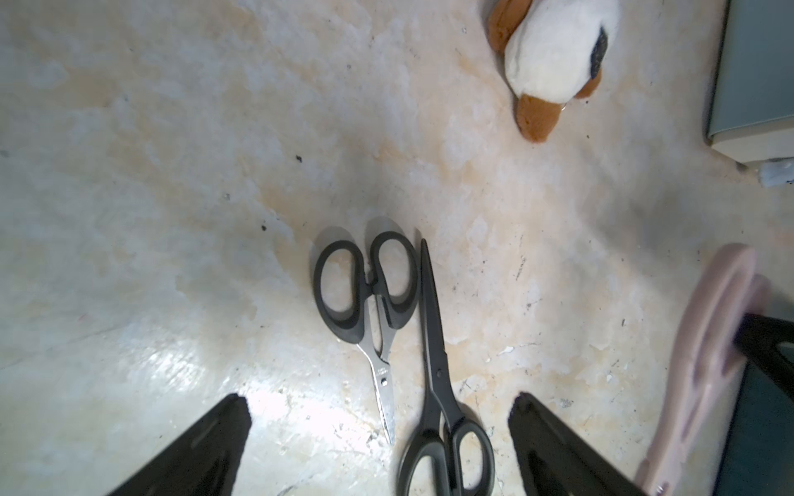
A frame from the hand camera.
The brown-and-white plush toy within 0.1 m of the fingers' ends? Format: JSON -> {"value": false}
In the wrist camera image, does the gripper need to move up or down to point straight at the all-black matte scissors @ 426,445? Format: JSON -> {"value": "down"}
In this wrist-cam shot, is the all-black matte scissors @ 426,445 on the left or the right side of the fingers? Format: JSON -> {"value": "right"}
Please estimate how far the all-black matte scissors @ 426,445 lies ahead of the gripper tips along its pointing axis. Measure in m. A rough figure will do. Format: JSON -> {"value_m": 0.03}
